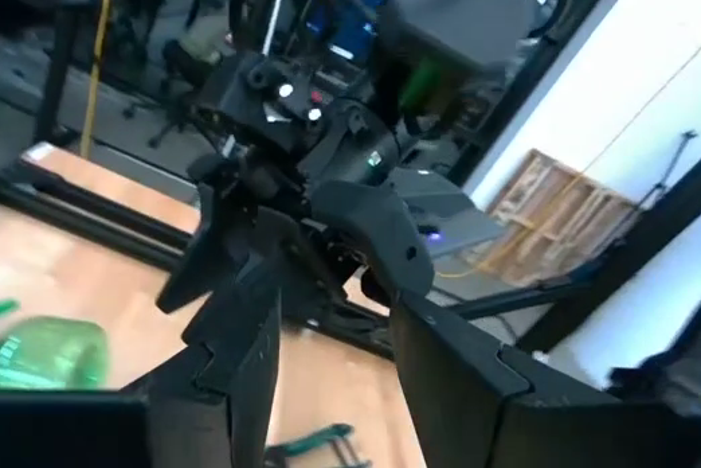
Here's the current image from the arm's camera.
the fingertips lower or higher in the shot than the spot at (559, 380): higher
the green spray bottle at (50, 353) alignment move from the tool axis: 19cm to the left, 13cm down
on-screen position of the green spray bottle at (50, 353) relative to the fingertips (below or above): below
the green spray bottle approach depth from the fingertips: 16cm
